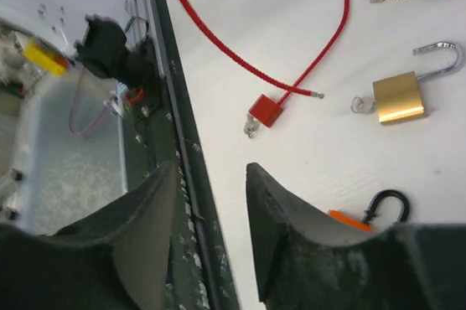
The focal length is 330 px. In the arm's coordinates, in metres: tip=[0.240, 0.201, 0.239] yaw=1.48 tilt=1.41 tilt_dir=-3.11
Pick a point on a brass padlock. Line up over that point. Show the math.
Brass padlock: at (396, 99)
Going straight down, the gripper lands at: (357, 238)
Gap right in the picture ~ 0.068 m
Gap up in the picture ~ 0.123 m
Picture right, in the arm's axes = (cos(yaw), sin(yaw)) = (cos(1.48), sin(1.48)) = (0.091, 0.996)
Picture up, in the arm's axes = (-sin(yaw), cos(yaw)) = (-0.996, 0.091)
Move = gap right * picture right + gap up * picture up = 0.068 * (0.091, 0.996) + 0.123 * (-0.996, 0.091) = (-0.116, 0.079) m
New position = tip + move = (0.240, 0.201) + (-0.116, 0.079) = (0.124, 0.280) m
Length of the move = sqrt((-0.116)**2 + 0.079**2) = 0.140 m
Already lined up (within 0.02 m)? 0.140 >= 0.02, so no
